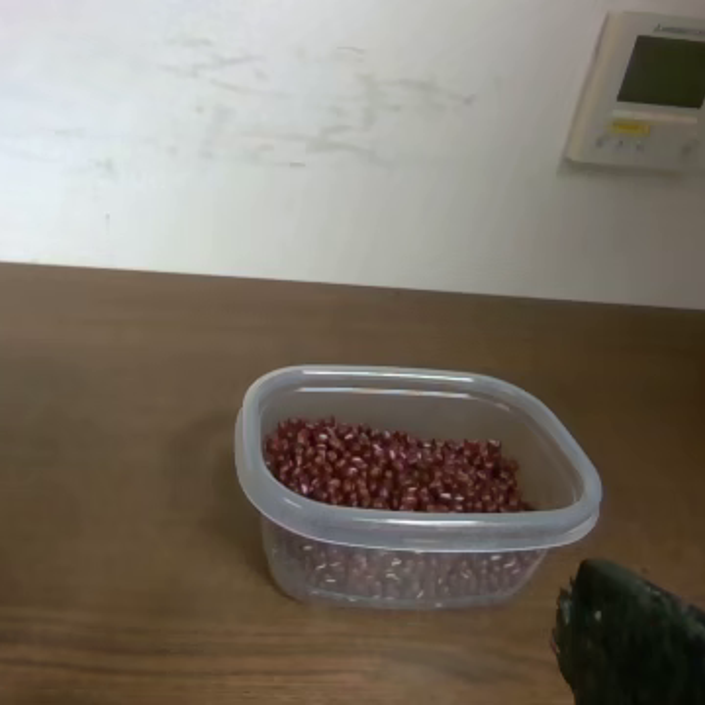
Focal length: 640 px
In this picture, how far from the camera is the bowl at x=355, y=557 in centimeters?
26.8cm

How about the bowl at x=355, y=557, does it exceed 30cm across? True or false?
false

